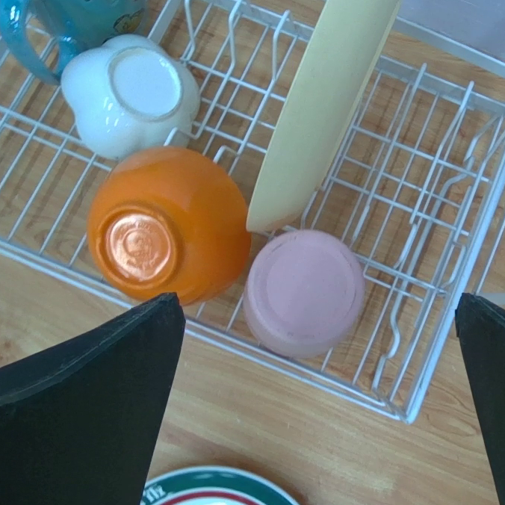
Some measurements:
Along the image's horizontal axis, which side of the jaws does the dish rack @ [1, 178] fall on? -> left
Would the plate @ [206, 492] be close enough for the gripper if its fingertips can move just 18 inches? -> yes
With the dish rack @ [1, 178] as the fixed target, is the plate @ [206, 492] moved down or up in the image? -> up
